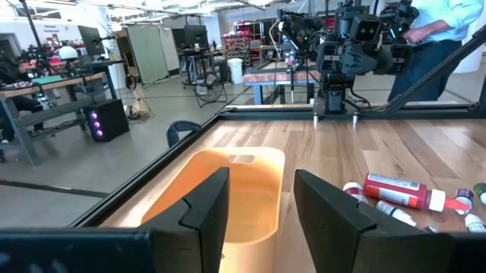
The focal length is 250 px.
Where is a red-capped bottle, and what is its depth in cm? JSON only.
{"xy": [402, 192], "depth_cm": 34.0}
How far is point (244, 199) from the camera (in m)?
0.404
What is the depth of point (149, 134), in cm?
334.9
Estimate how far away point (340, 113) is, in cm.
70.3
